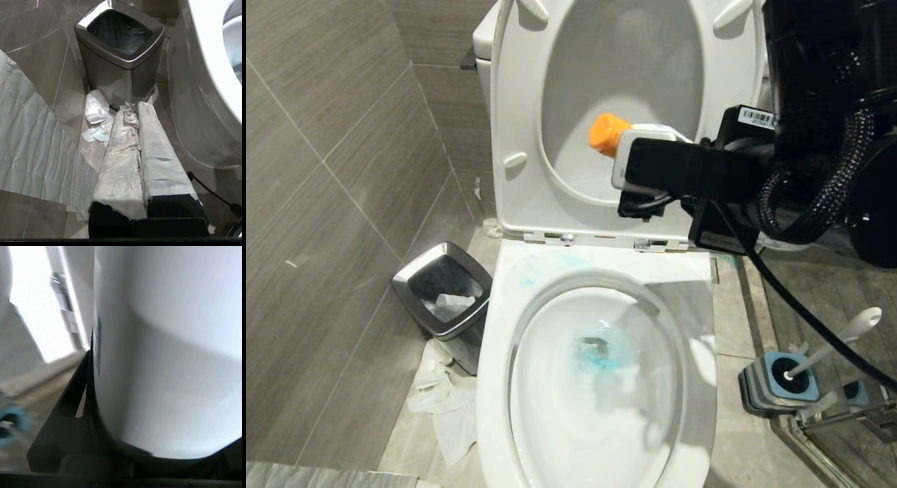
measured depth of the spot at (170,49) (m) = 0.846
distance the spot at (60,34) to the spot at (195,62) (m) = 0.323
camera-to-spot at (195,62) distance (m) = 0.440
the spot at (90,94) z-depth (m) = 0.804
